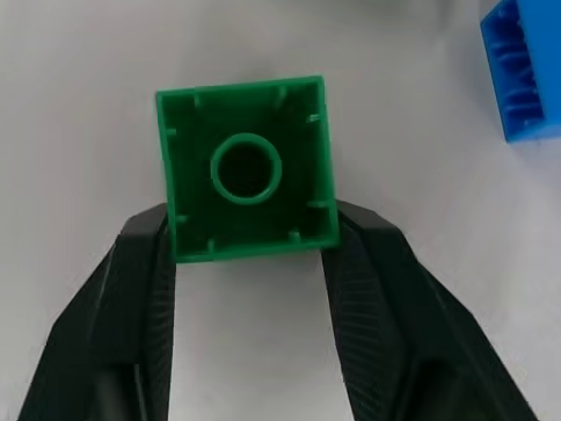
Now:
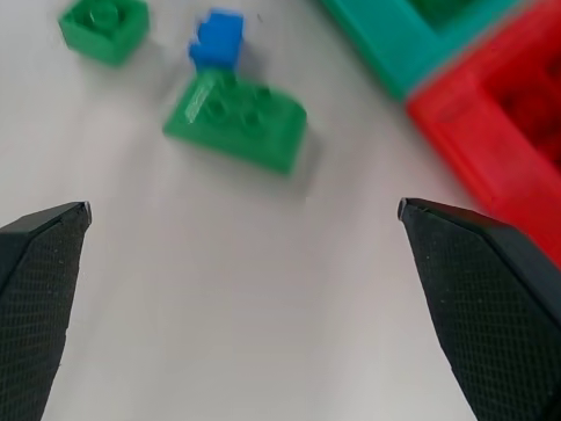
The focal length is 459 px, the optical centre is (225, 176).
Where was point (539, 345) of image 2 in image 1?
on the gripper
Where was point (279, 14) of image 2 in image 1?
out of view
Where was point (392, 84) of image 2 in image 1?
out of view
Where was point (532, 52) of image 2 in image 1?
out of view
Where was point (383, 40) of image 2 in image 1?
out of view
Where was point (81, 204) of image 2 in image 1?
on the gripper
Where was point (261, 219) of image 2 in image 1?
[353, 52]
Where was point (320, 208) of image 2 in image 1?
[457, 25]
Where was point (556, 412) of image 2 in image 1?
on the gripper
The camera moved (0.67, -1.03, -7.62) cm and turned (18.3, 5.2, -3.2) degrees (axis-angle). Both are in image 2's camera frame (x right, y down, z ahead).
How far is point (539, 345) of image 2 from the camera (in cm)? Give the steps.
Same point in image 1: it moves with the camera, so can't triangulate
Depth by eye ~ 6.1 cm
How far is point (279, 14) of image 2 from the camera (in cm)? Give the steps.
Same point in image 1: out of view, so can't triangulate
Depth by eye ~ 25.9 cm
